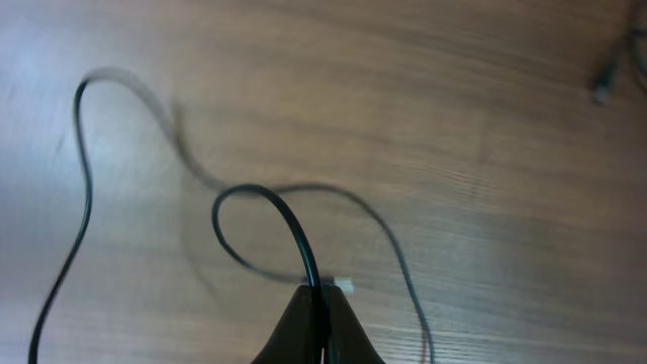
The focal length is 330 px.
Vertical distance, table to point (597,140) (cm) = 0.0
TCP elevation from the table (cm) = 20.3
